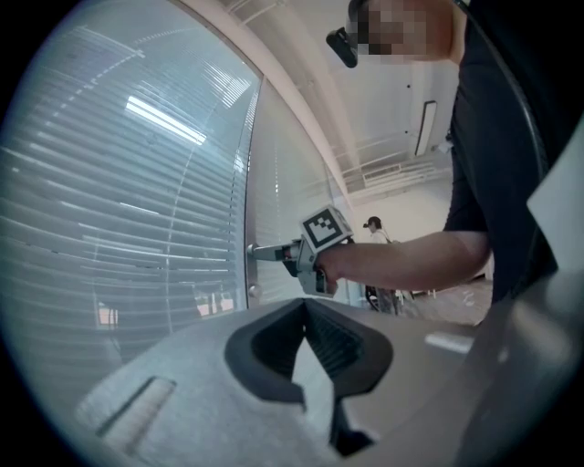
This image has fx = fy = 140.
the spot at pixel column 309, row 336 vs the spot at pixel column 255, row 195, which is further away
Options: the spot at pixel column 255, row 195 | the spot at pixel column 309, row 336
Answer: the spot at pixel column 255, row 195
Give me the range from the camera to the spot at pixel column 200, row 228.
Options: 10 inches | 6 inches
Answer: 10 inches
what depth is the spot at pixel column 224, row 278 at
Options: 10 inches | 2 inches | 5 inches | 23 inches
Answer: 10 inches
At what distance from the camera does the spot at pixel column 256, row 230 appear?
Options: 7 inches | 15 inches
Answer: 15 inches
Distance from camera: which is greater, the spot at pixel column 327, row 224 or the spot at pixel column 243, row 183?
Options: the spot at pixel column 243, row 183 | the spot at pixel column 327, row 224
Answer: the spot at pixel column 243, row 183
